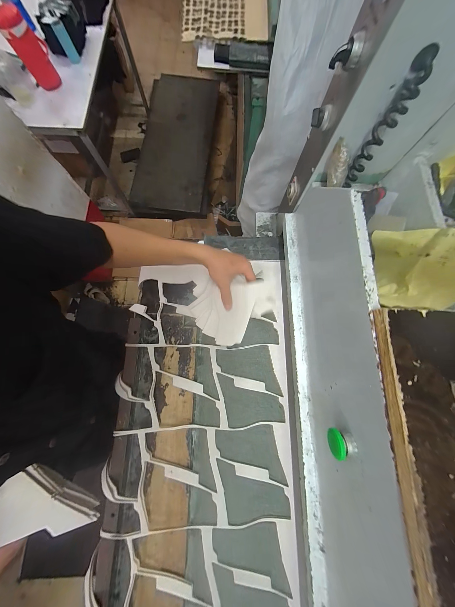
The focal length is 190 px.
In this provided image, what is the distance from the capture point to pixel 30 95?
3.662ft

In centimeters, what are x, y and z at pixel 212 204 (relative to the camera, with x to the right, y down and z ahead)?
(-15.0, -96.2, 187.1)

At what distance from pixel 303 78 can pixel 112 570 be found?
130.3cm

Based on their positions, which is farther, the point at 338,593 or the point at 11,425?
the point at 338,593

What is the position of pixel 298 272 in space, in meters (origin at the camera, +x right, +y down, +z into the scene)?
(0.176, -0.076, 0.472)

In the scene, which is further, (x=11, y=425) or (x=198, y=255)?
(x=198, y=255)

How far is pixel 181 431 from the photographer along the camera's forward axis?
1.540 ft

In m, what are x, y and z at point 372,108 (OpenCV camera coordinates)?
(0.222, -0.298, 0.293)

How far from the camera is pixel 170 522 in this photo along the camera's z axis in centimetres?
42.6

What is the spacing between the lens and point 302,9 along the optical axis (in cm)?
49.7

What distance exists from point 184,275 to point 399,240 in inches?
19.31

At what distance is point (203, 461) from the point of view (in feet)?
1.491

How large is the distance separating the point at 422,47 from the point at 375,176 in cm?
19.1

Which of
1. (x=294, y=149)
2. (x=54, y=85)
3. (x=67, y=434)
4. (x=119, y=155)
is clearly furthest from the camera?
(x=119, y=155)

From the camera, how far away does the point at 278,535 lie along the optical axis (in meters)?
0.432

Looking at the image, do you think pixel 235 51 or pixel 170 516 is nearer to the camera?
pixel 170 516

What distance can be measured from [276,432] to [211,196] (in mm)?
2130

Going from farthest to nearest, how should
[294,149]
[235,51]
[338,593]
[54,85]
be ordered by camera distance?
[54,85] > [235,51] > [294,149] > [338,593]

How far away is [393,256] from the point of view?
1.198 feet

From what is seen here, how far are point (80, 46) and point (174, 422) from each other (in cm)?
220.5

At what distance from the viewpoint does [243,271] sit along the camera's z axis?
0.415 metres

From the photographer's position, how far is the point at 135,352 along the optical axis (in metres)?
0.492

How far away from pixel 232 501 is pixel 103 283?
168.9 centimetres
